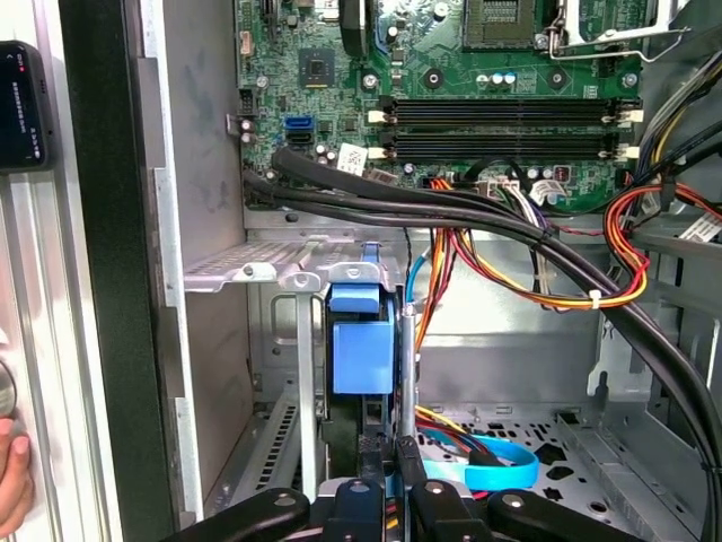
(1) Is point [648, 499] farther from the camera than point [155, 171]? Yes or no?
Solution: Yes
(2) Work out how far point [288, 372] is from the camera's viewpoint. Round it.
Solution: Approximately 33 centimeters
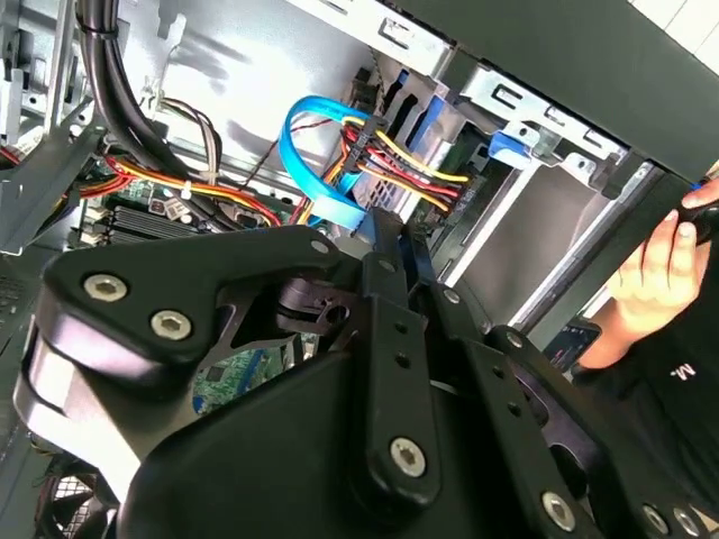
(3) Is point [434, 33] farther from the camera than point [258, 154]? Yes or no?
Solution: No
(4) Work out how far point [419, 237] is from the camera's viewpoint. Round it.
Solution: Approximately 15 centimeters
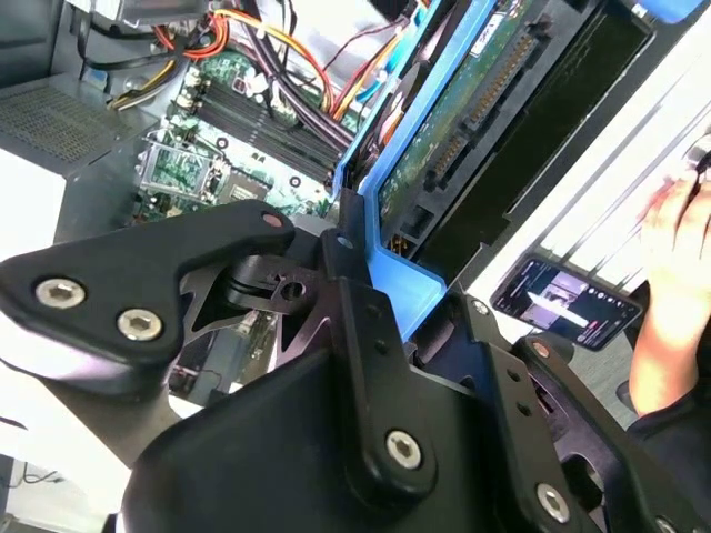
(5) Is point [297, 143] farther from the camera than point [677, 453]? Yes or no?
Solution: No
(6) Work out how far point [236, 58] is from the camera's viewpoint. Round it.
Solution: Approximately 37 centimeters
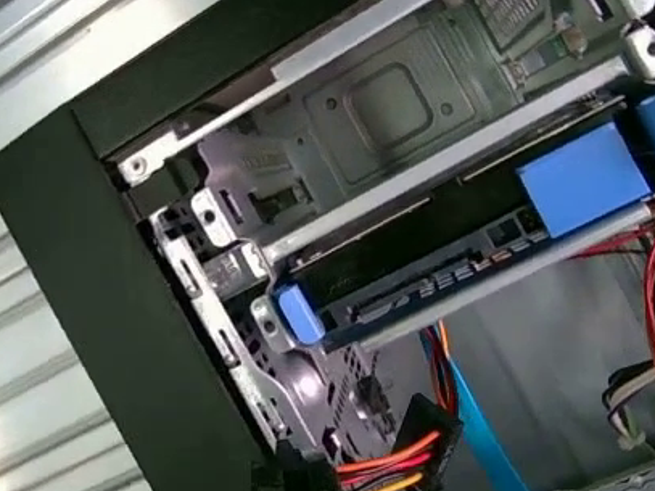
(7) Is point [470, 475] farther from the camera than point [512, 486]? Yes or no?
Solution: Yes
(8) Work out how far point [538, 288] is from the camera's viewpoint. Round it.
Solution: Approximately 33 centimeters
